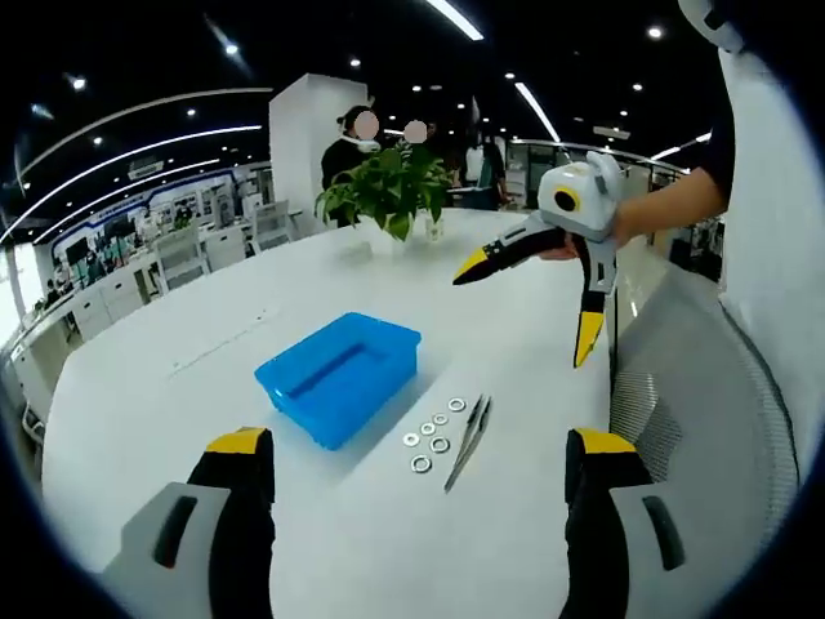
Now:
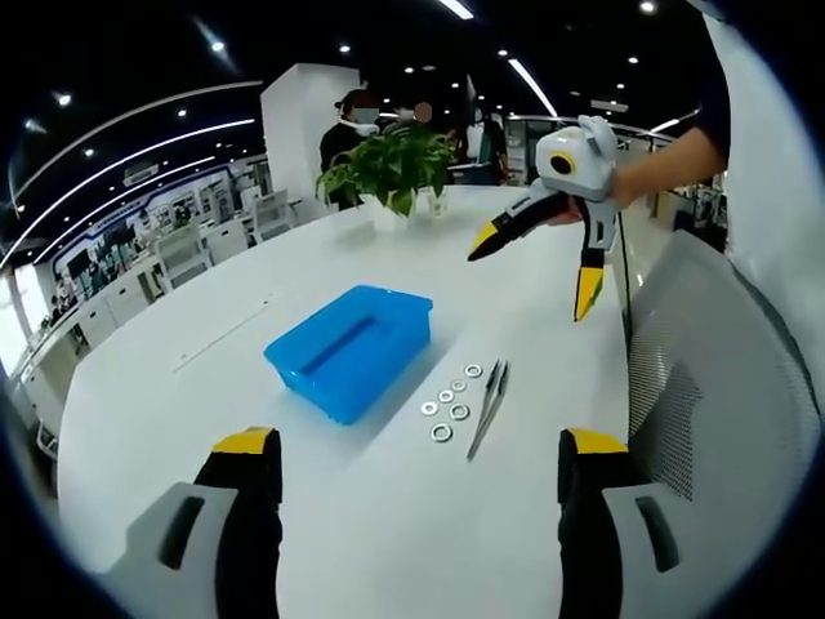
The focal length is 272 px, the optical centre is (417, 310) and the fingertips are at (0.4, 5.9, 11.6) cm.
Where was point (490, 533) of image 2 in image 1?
[466, 560]
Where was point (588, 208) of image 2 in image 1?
[588, 248]
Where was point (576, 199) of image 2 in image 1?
[575, 236]
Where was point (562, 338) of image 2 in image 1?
[550, 378]
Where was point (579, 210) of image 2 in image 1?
[575, 248]
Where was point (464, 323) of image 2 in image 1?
[451, 354]
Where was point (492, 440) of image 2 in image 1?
[471, 473]
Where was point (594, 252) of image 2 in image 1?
[595, 295]
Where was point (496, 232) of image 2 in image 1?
[486, 260]
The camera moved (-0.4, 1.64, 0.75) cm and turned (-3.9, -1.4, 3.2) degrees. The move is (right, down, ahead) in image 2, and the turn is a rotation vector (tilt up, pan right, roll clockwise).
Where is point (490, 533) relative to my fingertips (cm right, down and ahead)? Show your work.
Same point in image 1: (466, 560)
Lens distortion: too large to triangulate
Depth ≈ 13.5 cm
Right of the camera ≈ 5.0 cm
Down from the camera ≈ 15.2 cm
Offset = (right, down, depth) - fingertips = (5.0, 15.2, 13.5) - (0.4, 5.9, 11.6) = (4.6, 9.3, 1.9) cm
Between the fingers? no
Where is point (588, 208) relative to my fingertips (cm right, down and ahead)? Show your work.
Same point in image 1: (588, 248)
Lens distortion: too large to triangulate
Depth ≈ 21.8 cm
Right of the camera ≈ 17.0 cm
Down from the camera ≈ -10.2 cm
Offset = (right, down, depth) - fingertips = (17.0, -10.2, 21.8) - (0.4, 5.9, 11.6) = (16.6, -16.1, 10.2) cm
Between the fingers? no
